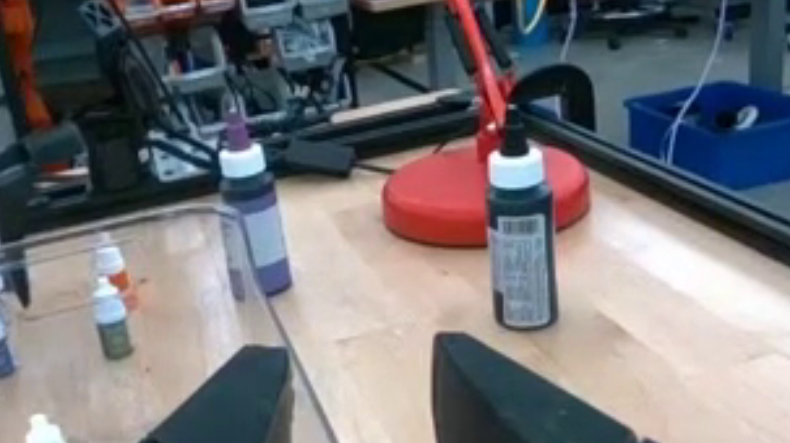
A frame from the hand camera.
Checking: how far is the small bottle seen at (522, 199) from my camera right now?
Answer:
43.9 cm.
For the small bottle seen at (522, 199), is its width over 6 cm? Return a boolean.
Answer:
False
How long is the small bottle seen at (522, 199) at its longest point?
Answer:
11.7 cm.
